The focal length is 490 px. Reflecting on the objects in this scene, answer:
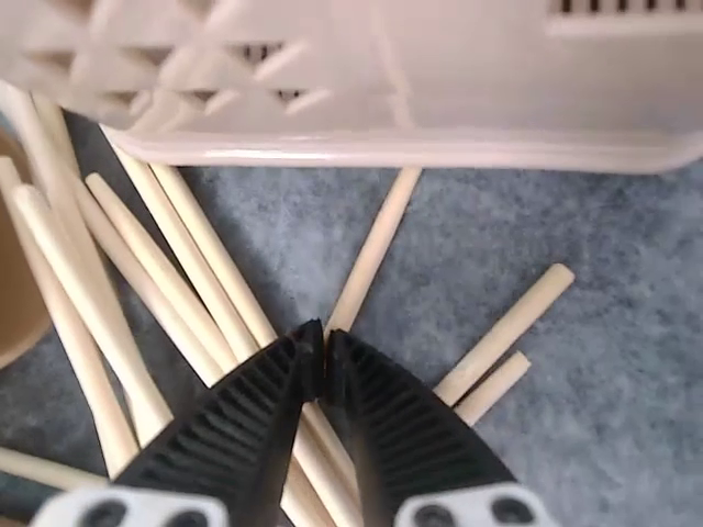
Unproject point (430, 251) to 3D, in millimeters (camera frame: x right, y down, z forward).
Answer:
(16, -3, 120)

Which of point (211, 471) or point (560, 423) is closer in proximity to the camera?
point (211, 471)

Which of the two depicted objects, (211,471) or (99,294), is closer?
(211,471)

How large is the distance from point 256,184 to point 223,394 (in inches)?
2.11

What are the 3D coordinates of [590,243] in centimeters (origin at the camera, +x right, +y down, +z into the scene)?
(5.2, -0.5, 11.4)

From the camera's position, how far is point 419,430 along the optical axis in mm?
93

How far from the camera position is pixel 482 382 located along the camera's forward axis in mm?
117

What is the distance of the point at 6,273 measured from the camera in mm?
125

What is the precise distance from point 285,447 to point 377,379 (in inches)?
0.92

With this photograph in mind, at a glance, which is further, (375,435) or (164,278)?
(164,278)

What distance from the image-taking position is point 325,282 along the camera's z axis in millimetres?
125

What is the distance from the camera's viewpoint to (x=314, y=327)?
120mm

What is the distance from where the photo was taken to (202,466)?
0.275 feet

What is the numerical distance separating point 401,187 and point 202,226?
51 mm

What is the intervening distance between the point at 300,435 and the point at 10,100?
0.115 m

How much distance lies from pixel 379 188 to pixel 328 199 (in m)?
0.013

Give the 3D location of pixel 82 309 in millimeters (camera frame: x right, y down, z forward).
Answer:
(-69, 11, 122)

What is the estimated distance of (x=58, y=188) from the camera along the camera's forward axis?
12.6cm

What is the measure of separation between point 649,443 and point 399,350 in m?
0.061

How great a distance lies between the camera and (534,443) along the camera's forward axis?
0.118 m

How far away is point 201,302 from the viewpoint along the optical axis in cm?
12.7
